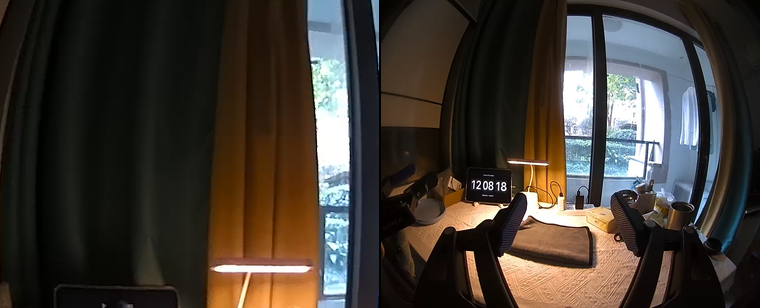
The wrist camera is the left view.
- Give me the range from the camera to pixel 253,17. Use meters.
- around 0.687m
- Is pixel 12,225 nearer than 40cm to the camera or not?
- no
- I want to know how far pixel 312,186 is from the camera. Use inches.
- around 24.1in
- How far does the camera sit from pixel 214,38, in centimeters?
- around 73.1cm
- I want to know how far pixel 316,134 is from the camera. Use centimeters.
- around 62.1cm
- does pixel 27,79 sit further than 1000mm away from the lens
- no
